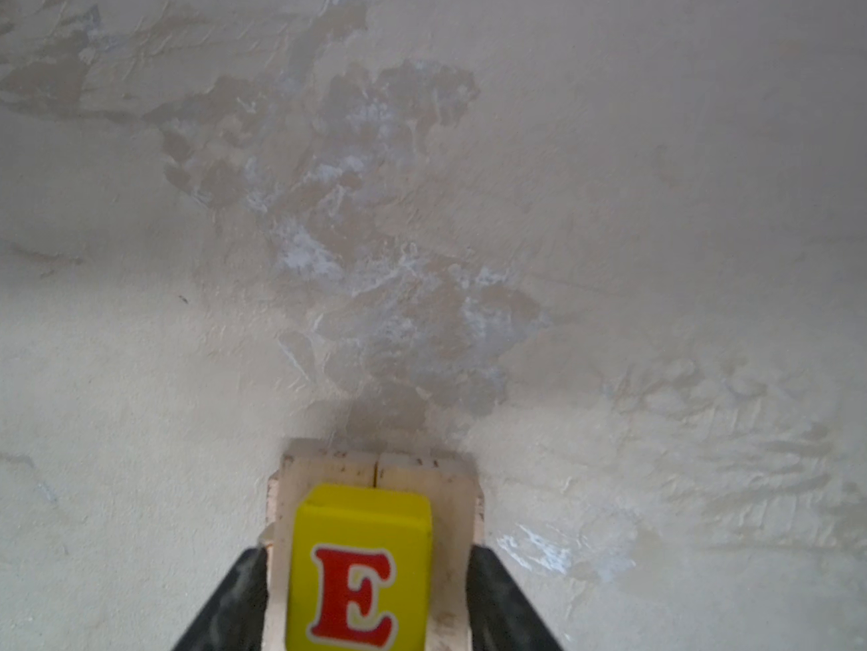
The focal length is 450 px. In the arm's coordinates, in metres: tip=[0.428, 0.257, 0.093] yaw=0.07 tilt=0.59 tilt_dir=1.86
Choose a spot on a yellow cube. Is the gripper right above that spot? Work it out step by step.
Yellow cube: pixel (364, 532)
Going straight down, the gripper lands at: (362, 581)
Gap right in the picture ≈ 0.001 m
Gap up in the picture ≈ 0.010 m
Picture right, in the arm's axes = (cos(yaw), sin(yaw)) = (cos(0.07), sin(0.07)) = (0.998, 0.070)
Picture up, in the arm's axes = (-sin(yaw), cos(yaw)) = (-0.070, 0.998)
Move = gap right * picture right + gap up * picture up = 0.001 * (0.998, 0.070) + 0.010 * (-0.070, 0.998) = (0.000, 0.010) m
Target = tip + move = (0.428, 0.257) + (0.000, 0.010) = (0.428, 0.267) m
Length of the move = sqrt(0.000^2 + 0.010^2) = 0.010 m
Lined up (within 0.02 m)? 0.010 < 0.02, so yes
